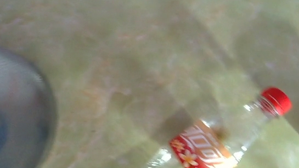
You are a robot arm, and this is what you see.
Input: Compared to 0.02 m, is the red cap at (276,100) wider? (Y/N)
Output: Y
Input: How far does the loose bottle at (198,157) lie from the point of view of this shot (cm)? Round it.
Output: Approx. 21 cm
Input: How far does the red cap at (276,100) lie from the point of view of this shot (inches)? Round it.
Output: Approx. 8 in
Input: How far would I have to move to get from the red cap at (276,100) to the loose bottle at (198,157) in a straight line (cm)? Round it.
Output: Approx. 10 cm
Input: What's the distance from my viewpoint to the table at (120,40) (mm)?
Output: Approx. 300 mm
